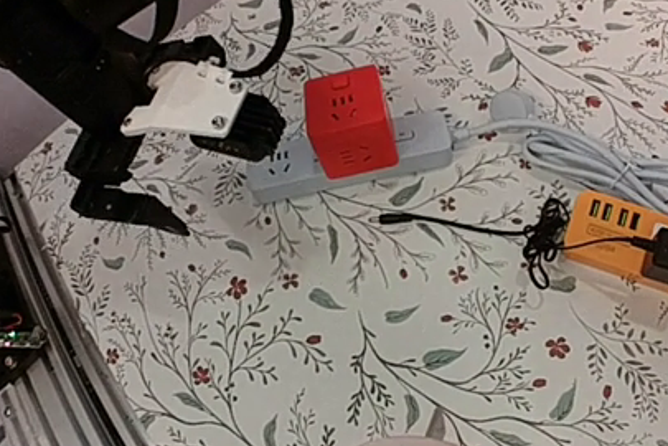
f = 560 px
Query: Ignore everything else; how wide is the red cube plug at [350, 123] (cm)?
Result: 6 centimetres.
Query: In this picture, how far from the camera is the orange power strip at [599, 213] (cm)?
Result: 39 centimetres.
